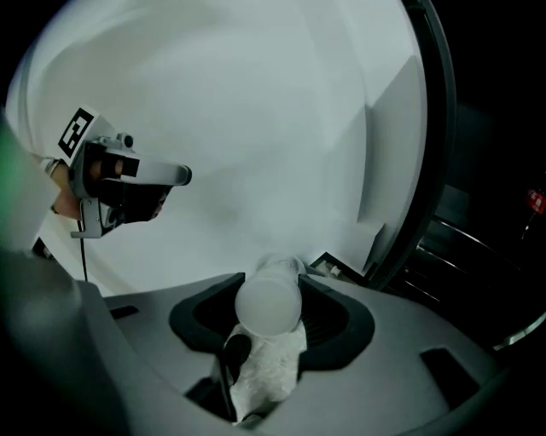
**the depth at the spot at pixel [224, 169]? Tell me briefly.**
In camera coordinates, the spot at pixel [224, 169] has a depth of 305 mm.

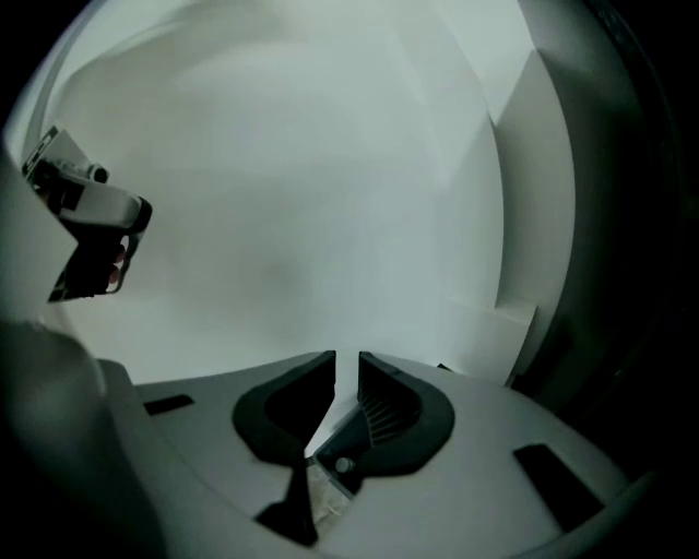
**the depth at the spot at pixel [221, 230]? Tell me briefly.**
In camera coordinates, the spot at pixel [221, 230] has a depth of 183 mm.

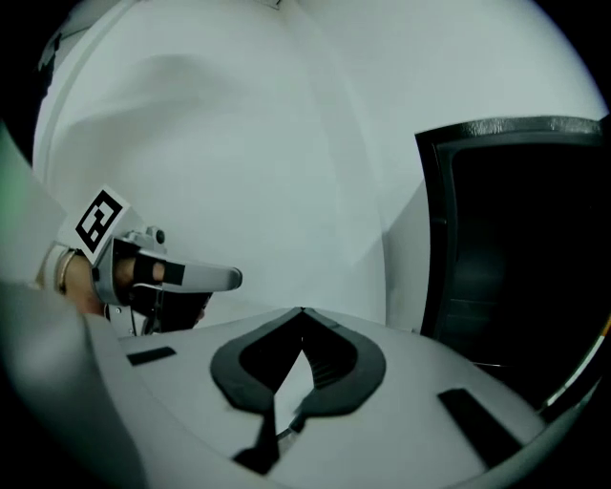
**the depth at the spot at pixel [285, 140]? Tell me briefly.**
In camera coordinates, the spot at pixel [285, 140] has a depth of 414 mm.

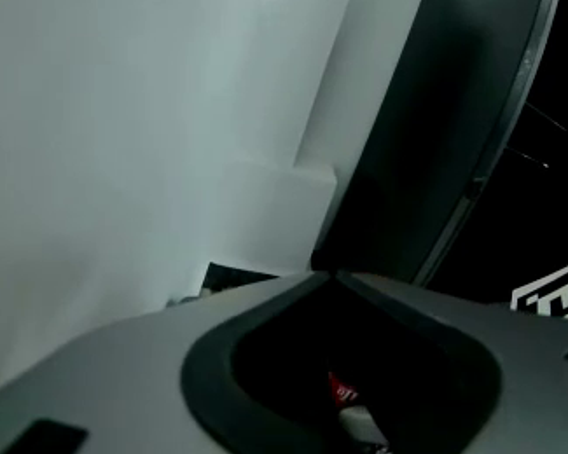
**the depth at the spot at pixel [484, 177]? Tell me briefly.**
In camera coordinates, the spot at pixel [484, 177] has a depth of 275 mm.

